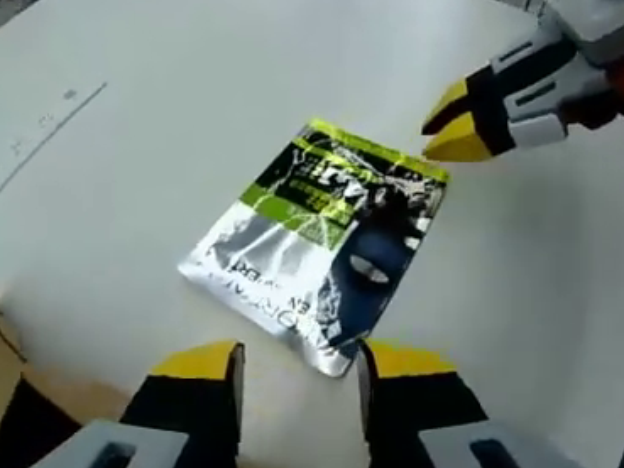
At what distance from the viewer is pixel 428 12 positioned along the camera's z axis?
0.378 metres

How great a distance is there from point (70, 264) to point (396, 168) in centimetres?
25.2

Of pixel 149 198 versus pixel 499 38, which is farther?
pixel 499 38

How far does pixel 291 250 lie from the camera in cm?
22.4

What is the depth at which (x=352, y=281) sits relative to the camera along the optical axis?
0.213 m

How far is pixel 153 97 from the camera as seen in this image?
0.304m

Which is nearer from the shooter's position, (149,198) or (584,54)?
(584,54)

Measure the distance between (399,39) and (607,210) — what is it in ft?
0.913

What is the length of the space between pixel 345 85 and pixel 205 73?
0.462ft

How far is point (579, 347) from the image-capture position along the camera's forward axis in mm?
182

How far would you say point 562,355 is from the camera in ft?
0.593

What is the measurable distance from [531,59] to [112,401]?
0.326 meters

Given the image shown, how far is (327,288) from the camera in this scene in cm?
21.1

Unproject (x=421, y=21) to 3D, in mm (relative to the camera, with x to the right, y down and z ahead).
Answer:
(138, -255, 365)

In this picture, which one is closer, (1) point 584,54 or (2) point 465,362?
(1) point 584,54

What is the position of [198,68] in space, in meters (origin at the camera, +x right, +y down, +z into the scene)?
(-0.116, -0.166, 0.323)

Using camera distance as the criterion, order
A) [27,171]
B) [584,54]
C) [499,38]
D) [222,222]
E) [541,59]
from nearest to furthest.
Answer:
1. [584,54]
2. [541,59]
3. [222,222]
4. [27,171]
5. [499,38]

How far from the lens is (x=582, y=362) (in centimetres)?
17.6

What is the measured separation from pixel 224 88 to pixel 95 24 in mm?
326

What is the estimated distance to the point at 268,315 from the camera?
204mm

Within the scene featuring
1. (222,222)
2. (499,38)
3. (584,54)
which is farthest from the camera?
(499,38)

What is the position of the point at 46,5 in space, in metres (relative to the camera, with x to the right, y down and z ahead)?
(-0.595, -0.480, 0.503)

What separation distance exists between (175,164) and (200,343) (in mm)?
141
